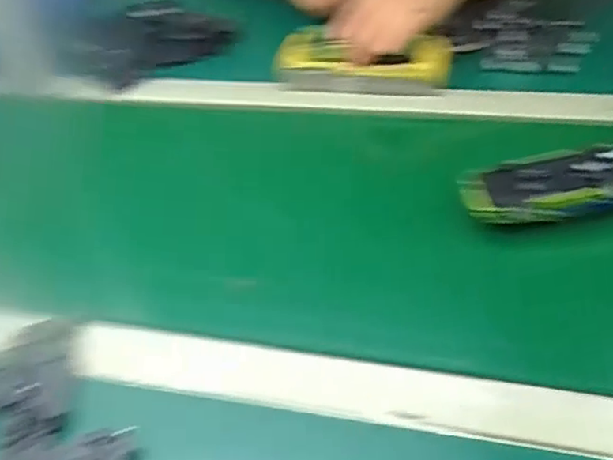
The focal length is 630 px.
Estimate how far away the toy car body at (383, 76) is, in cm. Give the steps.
Opposite edges: (274, 56), (451, 65)
Actual size ~ 18.9 cm
Size in pixels = sqrt((451 - 274)**2 + (65 - 56)**2) = 177 px
Depth = focal length * actual size / size in pixels = 630 * 18.9 / 177 = 67.3 cm
